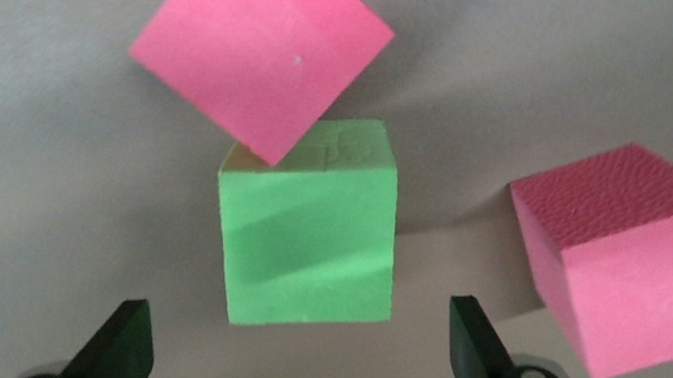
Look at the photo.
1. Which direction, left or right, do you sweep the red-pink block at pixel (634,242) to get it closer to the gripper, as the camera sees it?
Left
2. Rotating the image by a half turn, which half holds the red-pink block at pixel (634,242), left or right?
Left
